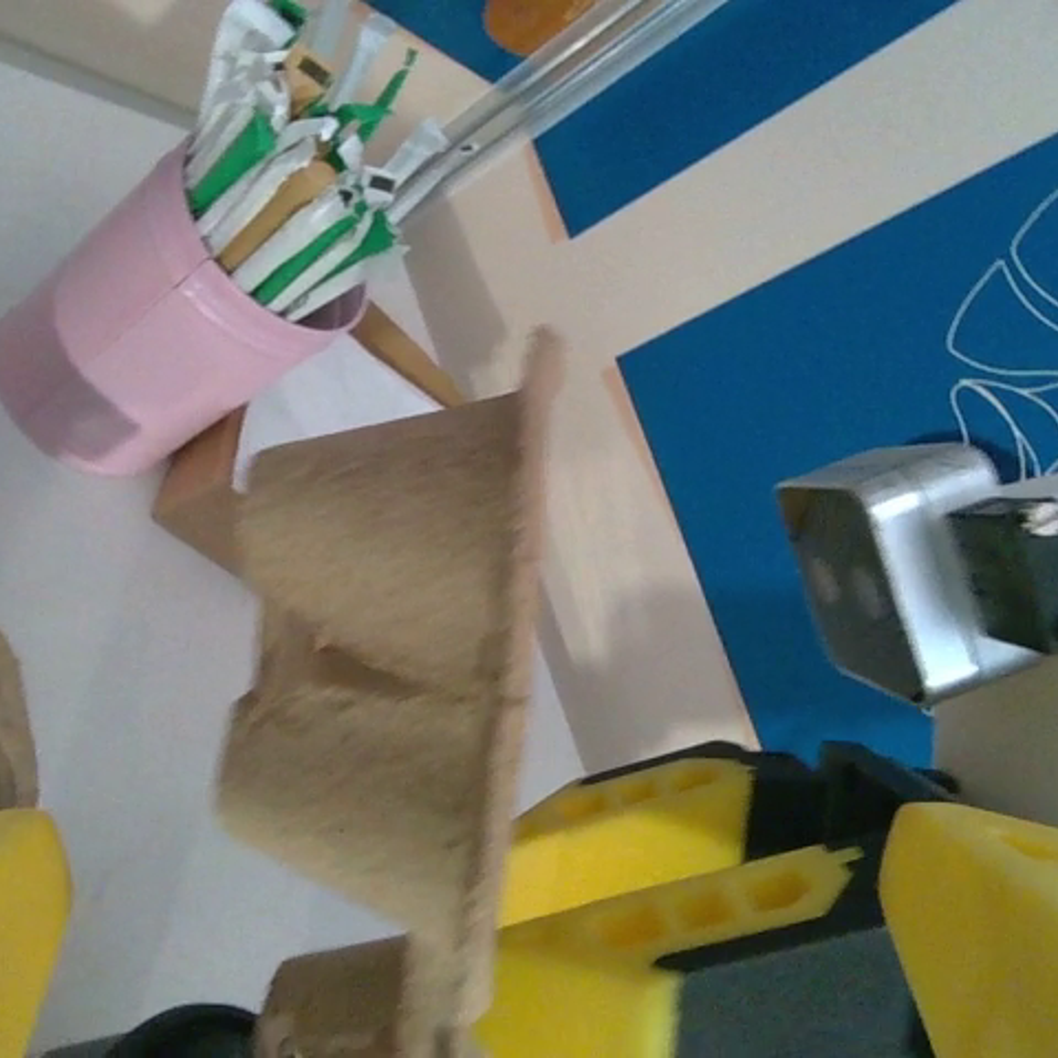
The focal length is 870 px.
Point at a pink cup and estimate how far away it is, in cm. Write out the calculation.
Position in the image: (139, 355)
Edges: (77, 247), (236, 406)
Span in the image = √((236 − 77)² + (406 − 247)²) = 225 px
Real span ≈ 9.5 cm
Depth = focal length × real span ÷ span in the image = 870 × 9.5 ÷ 225 = 36.7 cm
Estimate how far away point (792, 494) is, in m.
0.172
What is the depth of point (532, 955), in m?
0.132
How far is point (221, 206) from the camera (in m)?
0.317
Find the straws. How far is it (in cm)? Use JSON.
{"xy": [296, 177], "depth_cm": 28.8}
